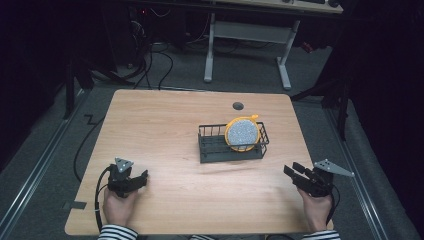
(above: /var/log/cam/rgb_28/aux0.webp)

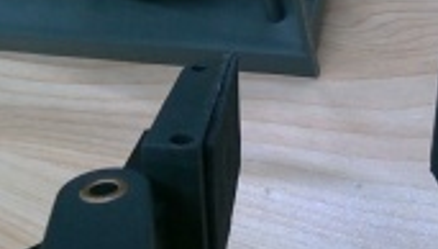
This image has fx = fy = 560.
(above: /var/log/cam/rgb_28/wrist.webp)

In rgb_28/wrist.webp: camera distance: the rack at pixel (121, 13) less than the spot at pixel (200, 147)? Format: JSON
{"result": false}

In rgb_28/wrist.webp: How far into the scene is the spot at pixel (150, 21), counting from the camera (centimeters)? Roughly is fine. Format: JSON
{"result_cm": 26}

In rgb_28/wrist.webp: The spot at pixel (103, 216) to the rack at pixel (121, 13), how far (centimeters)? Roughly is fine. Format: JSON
{"result_cm": 21}

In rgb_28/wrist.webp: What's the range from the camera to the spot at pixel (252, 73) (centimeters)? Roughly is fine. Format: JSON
{"result_cm": 24}

